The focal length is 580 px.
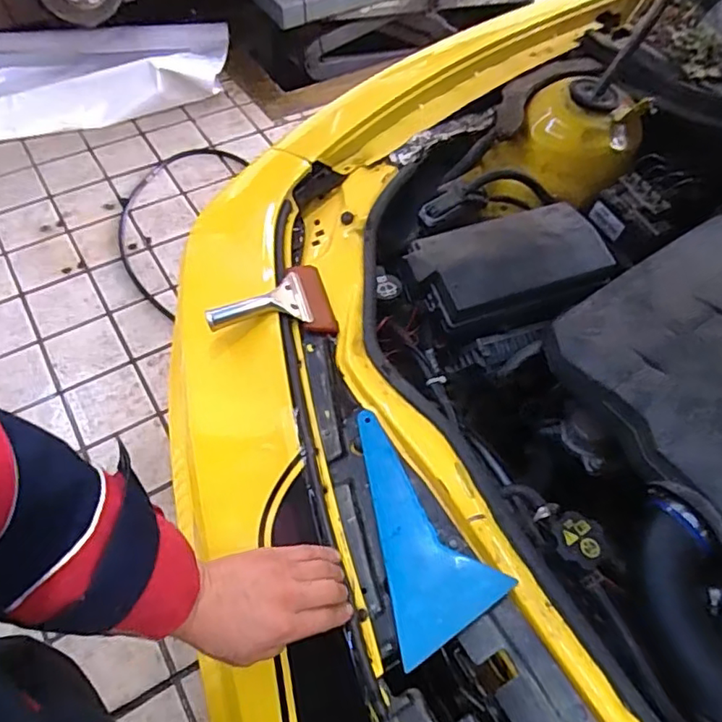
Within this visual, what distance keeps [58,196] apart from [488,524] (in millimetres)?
2304

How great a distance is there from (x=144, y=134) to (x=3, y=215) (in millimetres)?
666

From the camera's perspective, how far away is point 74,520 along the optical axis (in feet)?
1.300

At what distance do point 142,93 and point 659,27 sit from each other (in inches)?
80.51

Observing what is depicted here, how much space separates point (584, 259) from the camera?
82.8 centimetres

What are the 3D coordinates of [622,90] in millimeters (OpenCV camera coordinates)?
(447, -462, 983)

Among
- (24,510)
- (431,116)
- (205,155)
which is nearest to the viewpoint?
(24,510)

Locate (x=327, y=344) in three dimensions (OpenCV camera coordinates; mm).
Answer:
(-45, -22, 764)

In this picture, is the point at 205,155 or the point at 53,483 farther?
the point at 205,155

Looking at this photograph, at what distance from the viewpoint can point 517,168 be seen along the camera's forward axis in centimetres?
97.9

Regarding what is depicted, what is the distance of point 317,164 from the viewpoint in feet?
3.025

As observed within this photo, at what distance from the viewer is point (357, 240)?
0.851 meters

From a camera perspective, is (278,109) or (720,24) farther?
(278,109)

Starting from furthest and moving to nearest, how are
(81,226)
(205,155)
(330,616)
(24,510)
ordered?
(205,155), (81,226), (330,616), (24,510)

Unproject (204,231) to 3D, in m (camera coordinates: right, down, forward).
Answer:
(-0.380, -0.315, 1.395)

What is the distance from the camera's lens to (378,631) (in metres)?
0.582

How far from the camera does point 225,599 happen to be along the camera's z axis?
0.496 metres

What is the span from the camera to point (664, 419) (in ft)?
2.234

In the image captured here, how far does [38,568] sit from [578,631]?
48.4cm

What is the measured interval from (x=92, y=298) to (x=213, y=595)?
1.663 meters

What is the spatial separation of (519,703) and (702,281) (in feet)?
1.886

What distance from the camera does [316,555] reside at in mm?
560

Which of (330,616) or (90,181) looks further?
(90,181)
